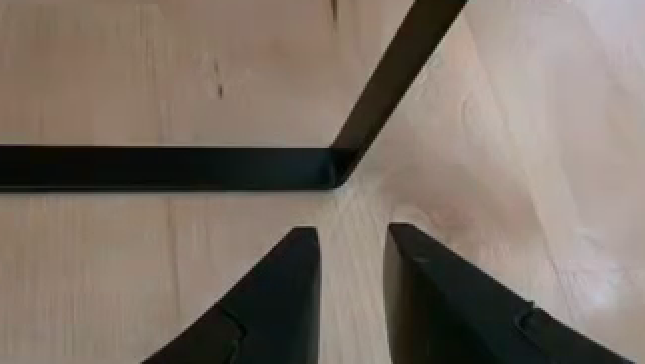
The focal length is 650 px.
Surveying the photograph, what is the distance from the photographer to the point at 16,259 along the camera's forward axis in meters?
0.13

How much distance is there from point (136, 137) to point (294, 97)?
0.04m

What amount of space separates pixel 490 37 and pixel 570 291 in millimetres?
81

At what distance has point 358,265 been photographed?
0.15 m

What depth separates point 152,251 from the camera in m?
0.14

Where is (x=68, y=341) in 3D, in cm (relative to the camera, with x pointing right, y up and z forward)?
(-4.9, -3.1, 12.5)

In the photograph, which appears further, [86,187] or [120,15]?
[120,15]

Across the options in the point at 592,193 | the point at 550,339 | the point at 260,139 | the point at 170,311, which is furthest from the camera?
the point at 592,193

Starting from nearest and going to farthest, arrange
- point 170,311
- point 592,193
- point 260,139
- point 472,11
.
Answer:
1. point 170,311
2. point 260,139
3. point 592,193
4. point 472,11

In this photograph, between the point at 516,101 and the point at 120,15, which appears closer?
the point at 120,15

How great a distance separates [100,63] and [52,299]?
0.06 m

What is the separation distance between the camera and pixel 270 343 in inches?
2.62

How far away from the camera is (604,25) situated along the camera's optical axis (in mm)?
219

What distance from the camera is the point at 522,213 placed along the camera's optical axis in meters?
0.17

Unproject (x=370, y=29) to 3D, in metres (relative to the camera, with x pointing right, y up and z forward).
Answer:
(0.014, 0.045, 0.188)

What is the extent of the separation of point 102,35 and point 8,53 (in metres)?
0.02

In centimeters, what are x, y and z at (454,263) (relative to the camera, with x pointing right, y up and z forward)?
(1.8, -1.1, 9.2)

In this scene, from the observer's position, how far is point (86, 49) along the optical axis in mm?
157

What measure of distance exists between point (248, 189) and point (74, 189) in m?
0.04

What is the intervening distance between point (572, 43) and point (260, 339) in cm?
17.8

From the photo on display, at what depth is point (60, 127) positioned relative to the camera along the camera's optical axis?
0.475 ft

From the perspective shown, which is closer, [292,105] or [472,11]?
[292,105]

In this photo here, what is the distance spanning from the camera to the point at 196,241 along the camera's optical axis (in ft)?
0.47
